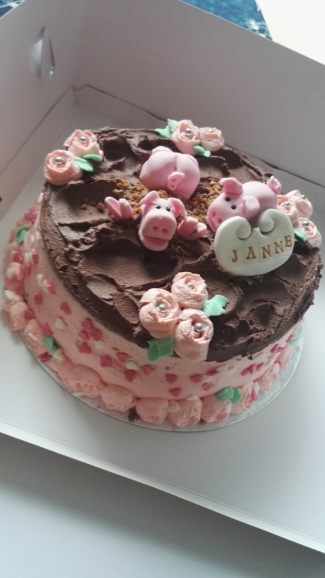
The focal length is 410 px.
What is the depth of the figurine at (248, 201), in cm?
32.0
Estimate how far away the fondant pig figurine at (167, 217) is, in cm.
27.6
